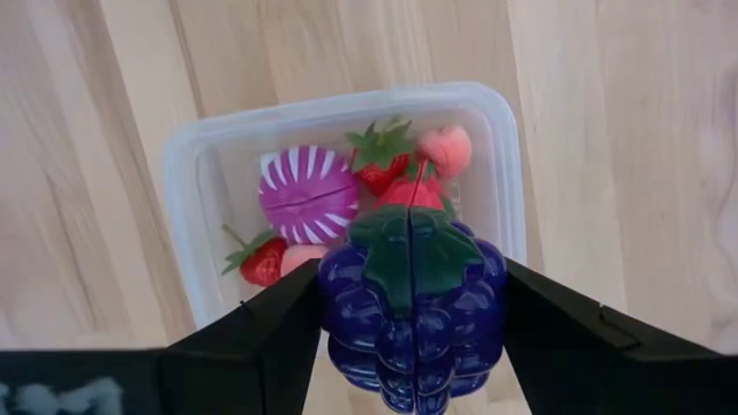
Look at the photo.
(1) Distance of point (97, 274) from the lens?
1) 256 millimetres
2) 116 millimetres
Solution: 1
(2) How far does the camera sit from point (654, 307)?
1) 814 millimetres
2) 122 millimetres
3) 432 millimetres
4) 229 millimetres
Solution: 4
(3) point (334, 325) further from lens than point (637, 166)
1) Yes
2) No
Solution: 2
